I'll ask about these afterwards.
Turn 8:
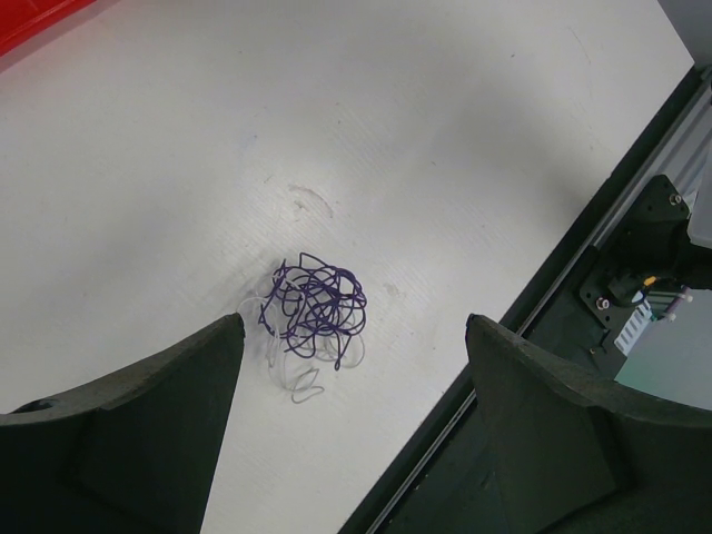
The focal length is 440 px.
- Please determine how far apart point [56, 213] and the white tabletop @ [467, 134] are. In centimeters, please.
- My estimate is 37.1 centimetres.
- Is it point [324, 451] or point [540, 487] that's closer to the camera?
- Going with point [540, 487].
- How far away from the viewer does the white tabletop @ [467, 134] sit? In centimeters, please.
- Estimated at 44.3 centimetres.
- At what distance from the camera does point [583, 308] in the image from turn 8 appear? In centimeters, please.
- Close to 49.5 centimetres.
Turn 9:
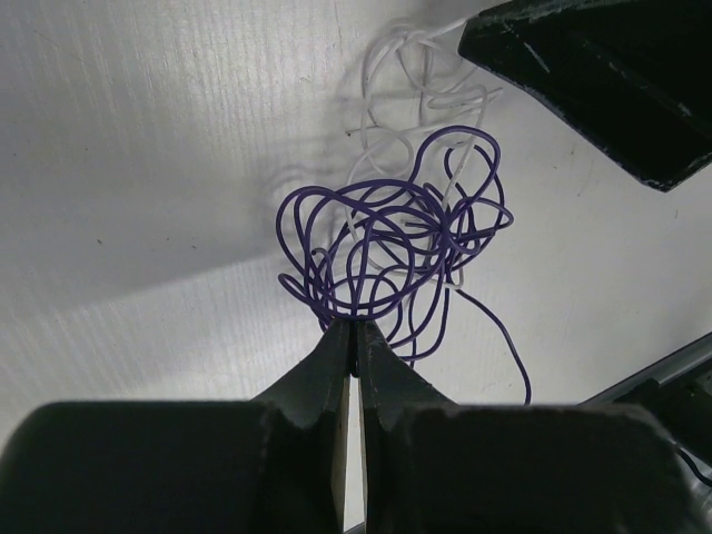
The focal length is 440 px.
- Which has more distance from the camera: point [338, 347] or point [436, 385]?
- Point [436, 385] is deeper.
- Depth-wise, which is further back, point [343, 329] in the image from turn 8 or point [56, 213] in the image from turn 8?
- Point [343, 329] in the image from turn 8 sits farther back.
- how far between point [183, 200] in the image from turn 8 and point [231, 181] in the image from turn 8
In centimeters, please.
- About 4.2 centimetres apart.
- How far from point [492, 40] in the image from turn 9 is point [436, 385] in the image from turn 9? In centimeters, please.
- Approximately 18.9 centimetres.
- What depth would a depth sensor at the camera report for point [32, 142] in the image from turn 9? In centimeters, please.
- 11.7 centimetres, roughly.
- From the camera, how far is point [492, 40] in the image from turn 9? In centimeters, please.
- Approximately 13.1 centimetres.
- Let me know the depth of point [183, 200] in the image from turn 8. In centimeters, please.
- Its depth is about 35.3 centimetres.
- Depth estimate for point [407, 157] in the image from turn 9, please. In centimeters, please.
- Roughly 17.7 centimetres.
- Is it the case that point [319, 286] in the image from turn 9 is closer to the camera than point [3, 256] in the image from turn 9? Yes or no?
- no
